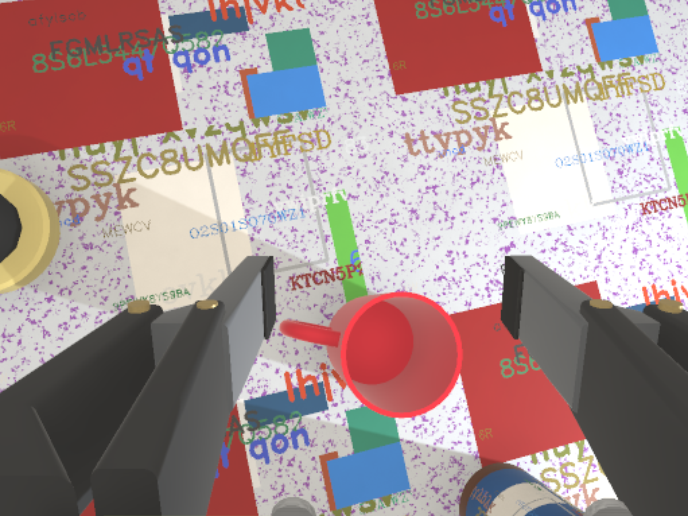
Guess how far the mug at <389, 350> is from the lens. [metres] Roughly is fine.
The camera is separated from the mug at <389, 350> by 0.40 m.
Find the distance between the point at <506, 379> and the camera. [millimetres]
The estimated depth of the point at <506, 379> from the camera is 411 mm.
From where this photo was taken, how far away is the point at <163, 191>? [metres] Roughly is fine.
The point at <163, 191> sits 0.39 m from the camera.
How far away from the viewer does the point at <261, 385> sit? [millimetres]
Relative to the camera, the point at <261, 385> sits at a depth of 389 mm.
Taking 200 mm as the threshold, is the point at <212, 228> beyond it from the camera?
Yep
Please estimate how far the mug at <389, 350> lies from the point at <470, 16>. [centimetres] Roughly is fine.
The distance of the mug at <389, 350> from the point at <470, 16> is about 29 cm.
